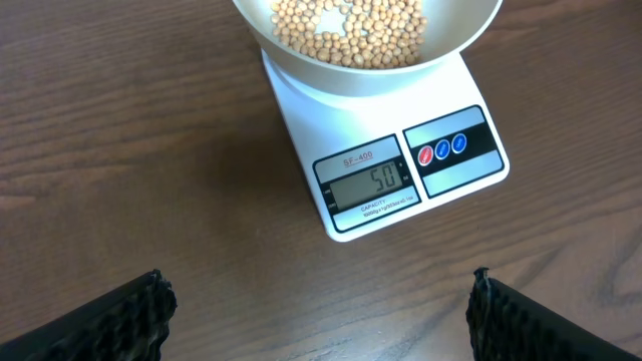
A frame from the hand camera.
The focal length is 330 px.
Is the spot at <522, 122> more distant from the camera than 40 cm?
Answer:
No
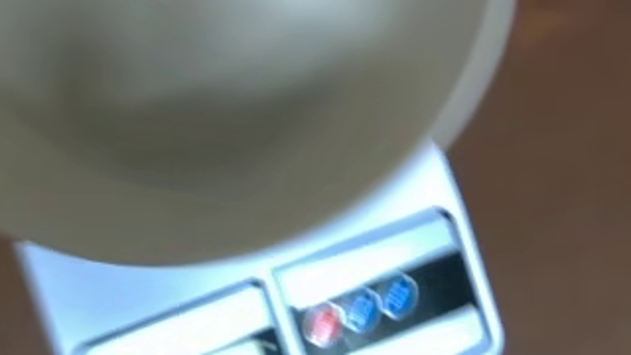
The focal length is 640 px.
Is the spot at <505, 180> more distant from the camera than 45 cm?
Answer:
No
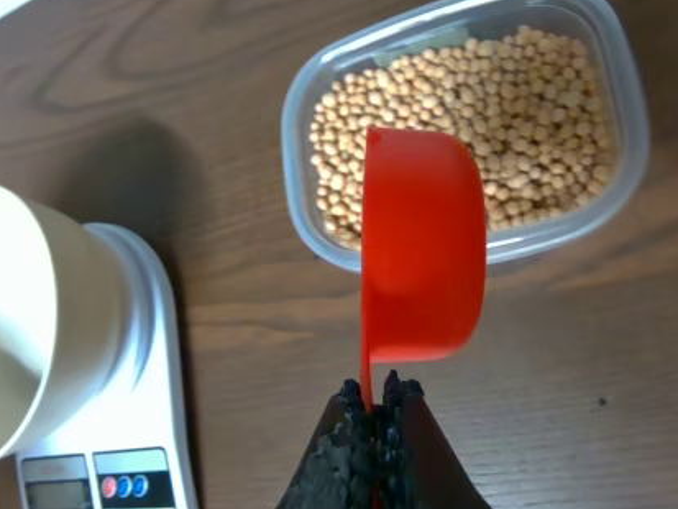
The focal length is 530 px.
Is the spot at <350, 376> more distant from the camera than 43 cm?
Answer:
No
